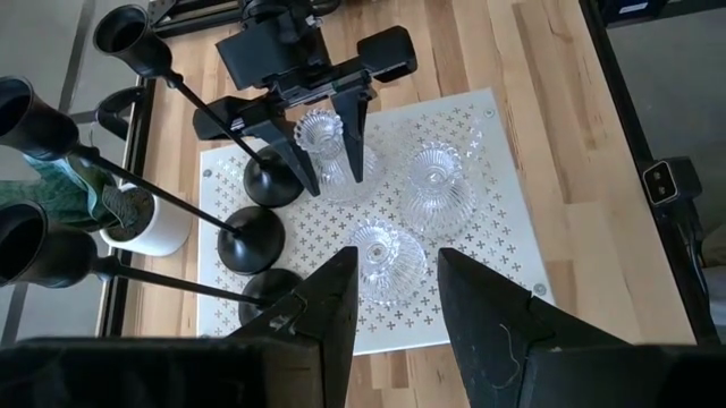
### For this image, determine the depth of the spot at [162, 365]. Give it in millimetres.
~35 mm

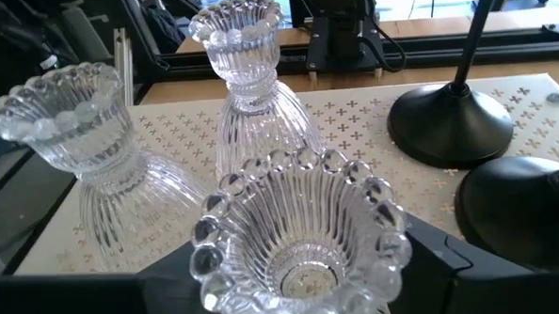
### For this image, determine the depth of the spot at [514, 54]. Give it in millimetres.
~463 mm

